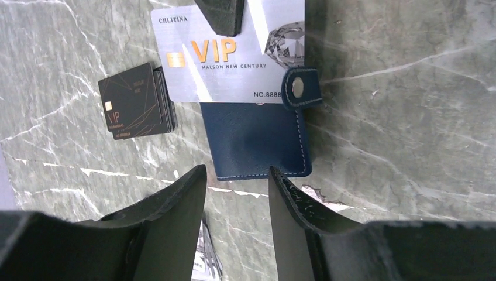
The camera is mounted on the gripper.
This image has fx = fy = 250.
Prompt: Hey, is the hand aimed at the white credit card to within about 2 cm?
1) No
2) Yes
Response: 1)

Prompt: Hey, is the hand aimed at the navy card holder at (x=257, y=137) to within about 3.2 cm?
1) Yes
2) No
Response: 1)

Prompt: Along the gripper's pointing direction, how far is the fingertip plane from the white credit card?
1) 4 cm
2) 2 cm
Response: 1)

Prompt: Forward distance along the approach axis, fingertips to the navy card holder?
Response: 2 cm

